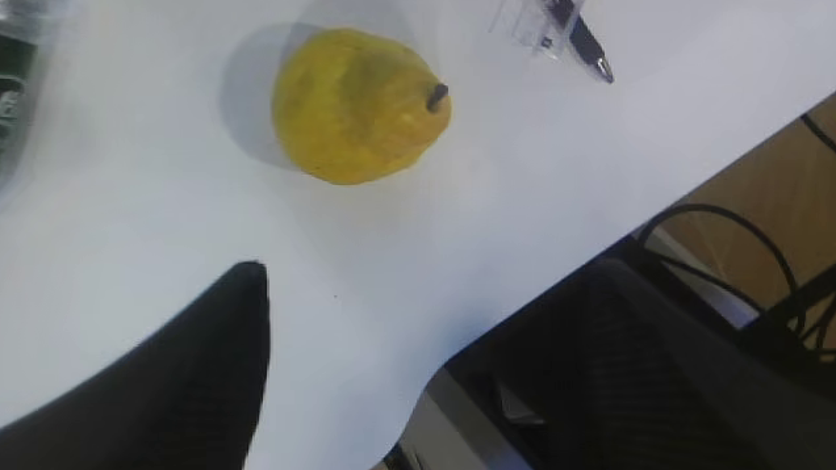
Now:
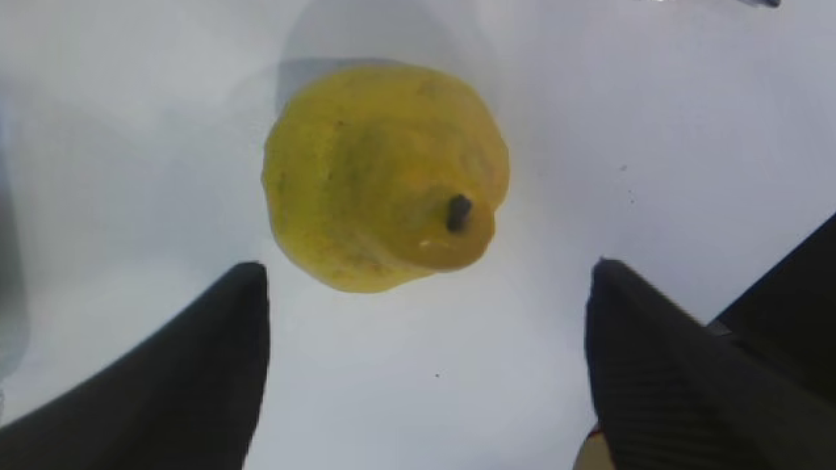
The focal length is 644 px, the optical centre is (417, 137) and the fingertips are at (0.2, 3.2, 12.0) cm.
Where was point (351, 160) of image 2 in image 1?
[365, 64]
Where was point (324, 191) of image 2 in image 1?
[338, 82]
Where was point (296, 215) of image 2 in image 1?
[311, 98]
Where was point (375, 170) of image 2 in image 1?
[384, 69]
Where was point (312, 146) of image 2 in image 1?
[334, 57]
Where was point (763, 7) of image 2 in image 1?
[603, 82]
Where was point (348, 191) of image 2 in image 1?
[361, 80]
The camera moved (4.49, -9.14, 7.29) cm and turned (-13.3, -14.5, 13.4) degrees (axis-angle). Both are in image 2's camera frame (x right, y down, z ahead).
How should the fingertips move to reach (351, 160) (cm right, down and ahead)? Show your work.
In image 1: (365, 64)
Lens distortion: small
Without the rotation = (365, 64) rotated by (13.3, 14.5, -13.4) degrees = (495, -100)
Parallax in y = -100 - 160 = -260 px
Pixels from centre = -100 - 137 = -237 px
Depth = (focal length * move down - pixels from centre * move ahead) / parallax = (644 * (-9.14) - (-237) * 7.29) / (-260) = (-5886.16 - (-1727.73)) / (-260) = -4158.43 / (-260) = 16.0 cm
Right of the camera = (x - centre x) * depth / focal length = (351 - 417) * 16.0 / 644 = -1.6 cm
Down from the camera = (y - centre y) * depth / focal length = (160 - 137) * 16.0 / 644 = 0.6 cm
Offset = (right, down, depth) - fingertips = (-1.6, 0.6, 16.0) - (0.2, 3.2, 12.0) = (-1.8, -2.6, 4.0) cm
If I closed now, would that point be between the fingertips? no
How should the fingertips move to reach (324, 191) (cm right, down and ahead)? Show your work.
In image 1: (338, 82)
Lens distortion: small
Without the rotation = (338, 82) rotated by (13.3, 14.5, -13.4) degrees = (472, -72)
Parallax in y = -72 - 191 = -263 px
Pixels from centre = -72 - 137 = -209 px
Depth = (focal length * move down - pixels from centre * move ahead) / parallax = (644 * (-9.14) - (-209) * 7.29) / (-263) = (-5886.16 - (-1523.61)) / (-263) = -4362.55 / (-263) = 16.6 cm
Right of the camera = (x - centre x) * depth / focal length = (324 - 417) * 16.6 / 644 = -2.4 cm
Down from the camera = (y - centre y) * depth / focal length = (191 - 137) * 16.6 / 644 = 1.4 cm
Offset = (right, down, depth) - fingertips = (-2.4, 1.4, 16.6) - (0.2, 3.2, 12.0) = (-2.6, -1.8, 4.6) cm
If I closed now, would that point be between the fingertips? no
